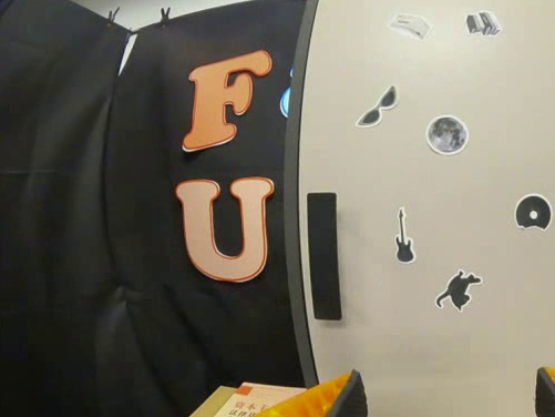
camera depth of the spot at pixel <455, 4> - 32 cm.
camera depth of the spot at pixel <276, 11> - 98 cm.
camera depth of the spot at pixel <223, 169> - 101 cm.
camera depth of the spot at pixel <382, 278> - 35 cm.
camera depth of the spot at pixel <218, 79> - 103 cm.
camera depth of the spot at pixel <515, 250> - 30 cm.
